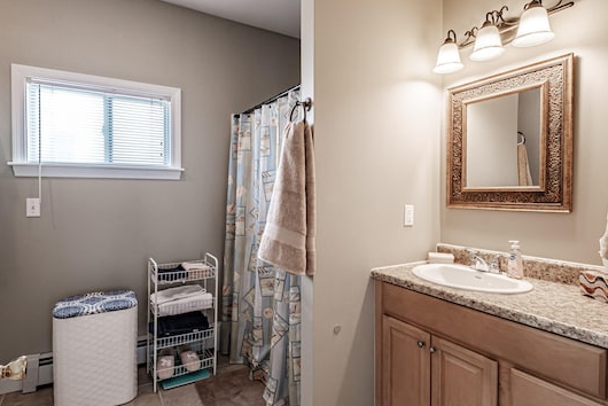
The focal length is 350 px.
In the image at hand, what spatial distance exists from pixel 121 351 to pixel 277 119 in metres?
1.70

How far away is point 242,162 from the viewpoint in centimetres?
261

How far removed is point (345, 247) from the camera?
1786 mm

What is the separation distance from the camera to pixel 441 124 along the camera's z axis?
2132 mm

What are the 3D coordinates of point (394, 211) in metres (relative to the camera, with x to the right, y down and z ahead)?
(0.50, 0.05, 1.96)

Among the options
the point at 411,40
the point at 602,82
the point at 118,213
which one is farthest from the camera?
the point at 118,213

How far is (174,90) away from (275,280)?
1.62 meters

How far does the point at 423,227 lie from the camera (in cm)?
209

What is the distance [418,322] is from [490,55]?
1332mm

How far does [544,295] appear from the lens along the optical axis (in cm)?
144

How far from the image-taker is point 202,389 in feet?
7.32

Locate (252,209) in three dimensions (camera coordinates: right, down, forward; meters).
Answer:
(-0.38, 0.05, 2.53)

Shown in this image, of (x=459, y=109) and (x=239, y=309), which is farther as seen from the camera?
(x=239, y=309)

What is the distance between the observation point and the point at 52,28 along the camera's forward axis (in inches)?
85.5

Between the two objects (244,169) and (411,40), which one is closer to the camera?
(411,40)

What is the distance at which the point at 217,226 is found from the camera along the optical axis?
9.13 ft

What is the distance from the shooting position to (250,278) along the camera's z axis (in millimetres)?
2545

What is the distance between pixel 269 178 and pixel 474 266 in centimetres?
129

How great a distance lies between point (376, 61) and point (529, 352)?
1.46m

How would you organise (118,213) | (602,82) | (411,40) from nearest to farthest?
(602,82)
(411,40)
(118,213)

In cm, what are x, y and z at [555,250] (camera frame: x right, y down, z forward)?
(116, 22, 166)

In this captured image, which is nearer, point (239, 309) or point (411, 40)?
point (411, 40)

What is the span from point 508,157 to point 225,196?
1.97 meters
